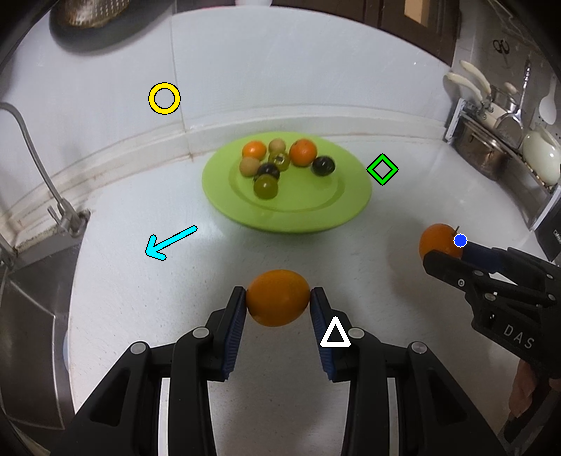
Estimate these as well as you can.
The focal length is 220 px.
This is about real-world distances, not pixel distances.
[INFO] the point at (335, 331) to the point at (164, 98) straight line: 14.0 in
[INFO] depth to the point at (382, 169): 12.5 in
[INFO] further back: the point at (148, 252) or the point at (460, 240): the point at (148, 252)
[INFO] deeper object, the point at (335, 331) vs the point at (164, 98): the point at (164, 98)
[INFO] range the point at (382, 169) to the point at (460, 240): 8.9 in
